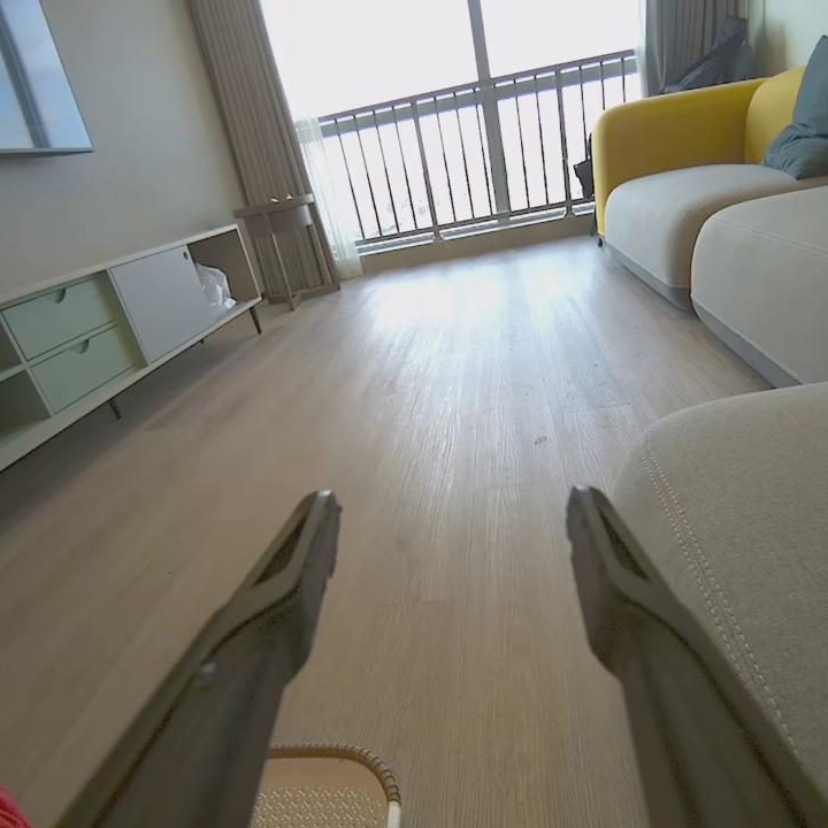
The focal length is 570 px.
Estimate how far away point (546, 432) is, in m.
1.26
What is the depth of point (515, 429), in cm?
129.8
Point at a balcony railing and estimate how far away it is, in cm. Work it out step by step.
Location: (455, 156)
Endpoints: (474, 83), (502, 220)
Span in the image = sqrt((502 - 474)^2 + (220 - 83)^2) = 140 px
Physical span ≈ 77.2 cm
Depth = focal length * physical span / span in the image = 570 * 77.2 / 140 = 314.3 cm
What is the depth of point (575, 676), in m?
0.69
